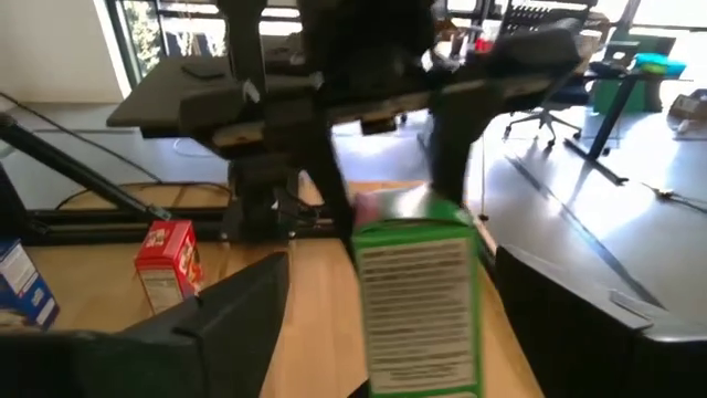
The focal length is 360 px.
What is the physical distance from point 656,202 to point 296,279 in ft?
9.55

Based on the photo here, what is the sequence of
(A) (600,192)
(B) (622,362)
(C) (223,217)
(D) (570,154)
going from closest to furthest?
(B) (622,362)
(C) (223,217)
(A) (600,192)
(D) (570,154)

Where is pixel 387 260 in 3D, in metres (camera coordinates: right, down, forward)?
(0.009, 0.021, 0.128)

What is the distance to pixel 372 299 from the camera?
13.1 cm

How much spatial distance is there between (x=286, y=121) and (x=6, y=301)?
0.44 metres

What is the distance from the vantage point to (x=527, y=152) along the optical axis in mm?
3044

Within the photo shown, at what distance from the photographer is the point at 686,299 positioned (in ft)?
5.71

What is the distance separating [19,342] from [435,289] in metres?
0.11

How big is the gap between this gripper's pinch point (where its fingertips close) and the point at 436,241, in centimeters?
2.4

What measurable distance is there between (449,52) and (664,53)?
7.840 ft

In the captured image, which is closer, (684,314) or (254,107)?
(254,107)

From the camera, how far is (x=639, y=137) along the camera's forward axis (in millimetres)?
3481

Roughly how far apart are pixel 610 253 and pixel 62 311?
2353 millimetres

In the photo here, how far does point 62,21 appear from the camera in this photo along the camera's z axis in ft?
9.49

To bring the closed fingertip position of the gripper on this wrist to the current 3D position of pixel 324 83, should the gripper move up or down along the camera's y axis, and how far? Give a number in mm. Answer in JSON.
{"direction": "up", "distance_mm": 75}

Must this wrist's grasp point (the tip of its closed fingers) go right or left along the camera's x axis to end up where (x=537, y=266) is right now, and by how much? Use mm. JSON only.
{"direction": "right", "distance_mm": 33}

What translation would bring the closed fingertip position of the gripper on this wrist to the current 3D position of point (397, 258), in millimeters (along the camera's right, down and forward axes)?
(2, 2, 18)

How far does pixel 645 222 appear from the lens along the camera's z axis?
227.1 cm

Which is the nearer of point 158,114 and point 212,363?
point 212,363

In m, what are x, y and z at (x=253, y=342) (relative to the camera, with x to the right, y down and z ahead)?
(-0.024, 0.031, 0.080)

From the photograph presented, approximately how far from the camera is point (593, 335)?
0.07 meters

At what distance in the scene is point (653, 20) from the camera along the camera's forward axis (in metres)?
3.77

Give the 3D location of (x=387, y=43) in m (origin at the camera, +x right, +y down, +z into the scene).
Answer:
(0.012, -0.072, 0.165)

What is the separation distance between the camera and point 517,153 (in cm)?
301.2

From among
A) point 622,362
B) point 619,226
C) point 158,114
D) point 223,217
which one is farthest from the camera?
point 619,226

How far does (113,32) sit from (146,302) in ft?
11.35
